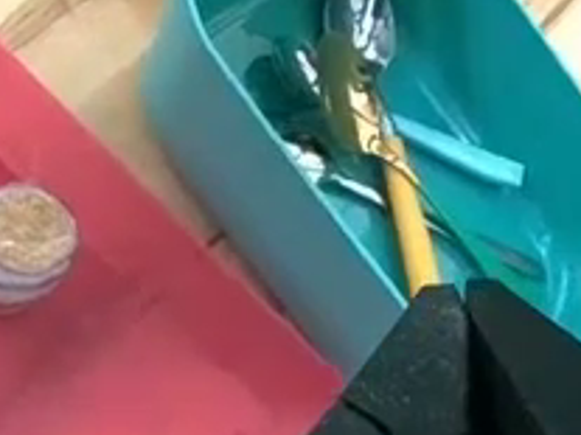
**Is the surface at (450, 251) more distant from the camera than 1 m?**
No

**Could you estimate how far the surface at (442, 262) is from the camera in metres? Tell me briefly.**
Roughly 0.462 m from the viewpoint.

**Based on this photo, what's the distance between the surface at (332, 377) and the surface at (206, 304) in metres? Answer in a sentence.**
My estimate is 0.059 m.

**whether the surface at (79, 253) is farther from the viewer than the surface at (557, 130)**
No

